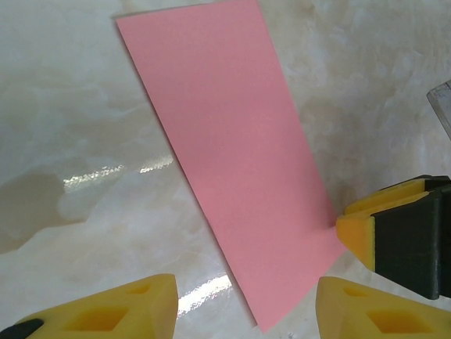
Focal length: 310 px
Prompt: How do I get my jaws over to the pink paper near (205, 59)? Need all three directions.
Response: left by 2.4 centimeters, up by 5.6 centimeters and forward by 11.6 centimeters

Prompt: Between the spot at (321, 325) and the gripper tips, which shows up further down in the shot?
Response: the spot at (321, 325)

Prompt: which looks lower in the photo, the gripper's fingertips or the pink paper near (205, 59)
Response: the gripper's fingertips

